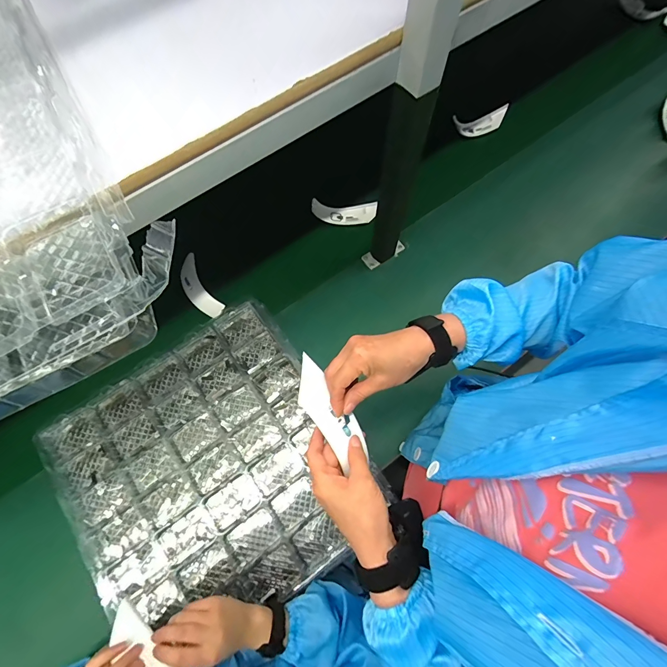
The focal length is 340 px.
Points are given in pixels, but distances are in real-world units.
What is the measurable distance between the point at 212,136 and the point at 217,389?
0.483 metres

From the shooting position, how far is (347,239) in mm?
827

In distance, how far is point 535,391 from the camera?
0.288m

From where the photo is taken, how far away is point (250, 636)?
46.4cm

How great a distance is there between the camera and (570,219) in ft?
3.152

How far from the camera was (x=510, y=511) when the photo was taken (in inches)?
10.09

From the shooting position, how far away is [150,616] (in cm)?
57.9

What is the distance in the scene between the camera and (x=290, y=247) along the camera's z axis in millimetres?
822

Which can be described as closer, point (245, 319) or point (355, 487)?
point (355, 487)

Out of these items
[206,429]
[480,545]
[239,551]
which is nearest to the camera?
[480,545]

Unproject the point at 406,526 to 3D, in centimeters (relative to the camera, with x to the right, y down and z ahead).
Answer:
(7.9, 20.7, 36.8)

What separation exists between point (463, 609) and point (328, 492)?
0.153 metres

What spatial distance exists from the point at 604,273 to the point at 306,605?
593mm

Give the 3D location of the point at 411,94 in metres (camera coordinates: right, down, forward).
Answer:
(0.098, -0.303, 0.433)

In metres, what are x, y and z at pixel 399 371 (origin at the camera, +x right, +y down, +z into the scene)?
(0.072, 0.042, 0.374)

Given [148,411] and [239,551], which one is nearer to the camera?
[239,551]

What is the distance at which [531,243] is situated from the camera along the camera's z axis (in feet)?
3.219

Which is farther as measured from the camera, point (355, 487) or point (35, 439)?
point (35, 439)

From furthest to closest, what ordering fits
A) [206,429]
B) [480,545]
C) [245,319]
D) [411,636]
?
1. [245,319]
2. [206,429]
3. [411,636]
4. [480,545]

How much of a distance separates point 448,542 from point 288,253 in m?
0.687

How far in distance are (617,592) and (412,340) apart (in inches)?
9.59

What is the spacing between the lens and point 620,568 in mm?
188

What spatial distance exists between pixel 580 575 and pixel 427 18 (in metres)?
0.490
